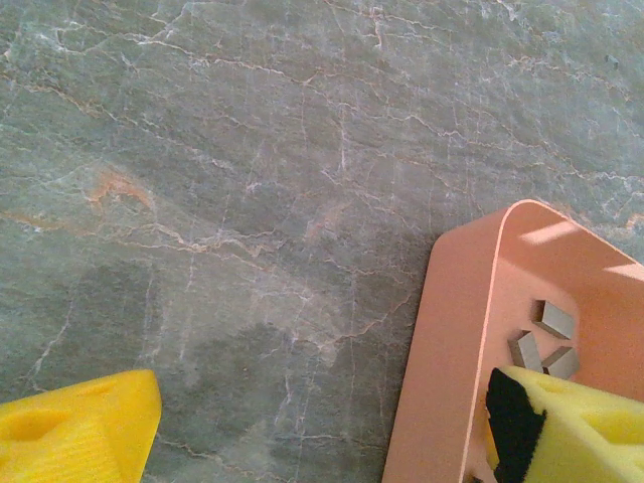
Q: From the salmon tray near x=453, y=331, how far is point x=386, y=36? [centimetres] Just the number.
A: 14.1
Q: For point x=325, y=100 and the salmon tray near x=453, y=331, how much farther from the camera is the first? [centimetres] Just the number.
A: 2.4
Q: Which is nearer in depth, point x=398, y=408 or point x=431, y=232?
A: point x=398, y=408
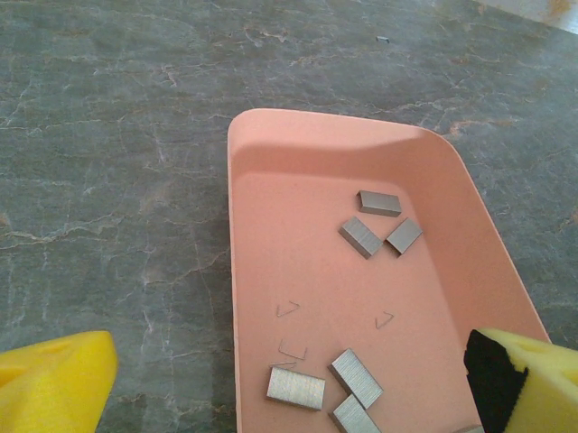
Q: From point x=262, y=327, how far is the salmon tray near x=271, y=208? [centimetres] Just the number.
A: 6.7
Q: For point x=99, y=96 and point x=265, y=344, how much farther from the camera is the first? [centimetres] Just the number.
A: 5.6
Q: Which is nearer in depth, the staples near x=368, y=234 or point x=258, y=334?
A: point x=258, y=334
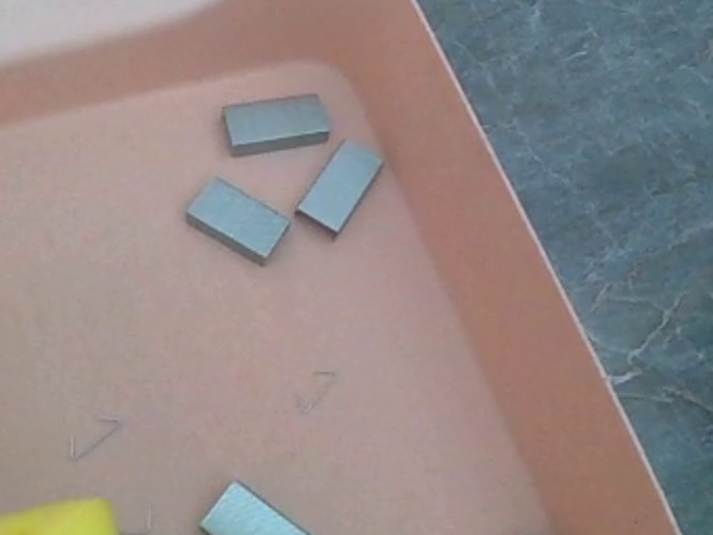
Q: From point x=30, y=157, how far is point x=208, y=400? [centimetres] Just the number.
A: 7.7
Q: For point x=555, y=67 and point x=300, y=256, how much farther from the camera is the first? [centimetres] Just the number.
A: 3.8
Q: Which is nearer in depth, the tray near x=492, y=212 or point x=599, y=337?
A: tray near x=492, y=212
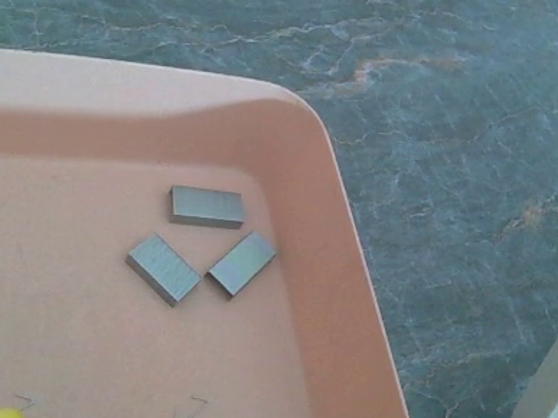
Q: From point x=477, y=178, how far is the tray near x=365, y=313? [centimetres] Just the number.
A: 14.6
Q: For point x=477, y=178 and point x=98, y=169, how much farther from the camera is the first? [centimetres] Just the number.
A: 8.1
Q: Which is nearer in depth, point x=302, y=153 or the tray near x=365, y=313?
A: tray near x=365, y=313
